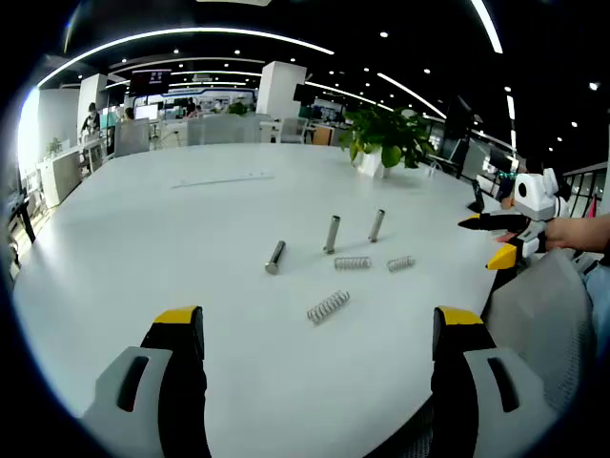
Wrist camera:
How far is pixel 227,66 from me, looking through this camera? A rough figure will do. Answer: 4258 mm
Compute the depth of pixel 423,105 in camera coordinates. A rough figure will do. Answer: 4783 mm
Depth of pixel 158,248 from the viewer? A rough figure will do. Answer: 231 mm
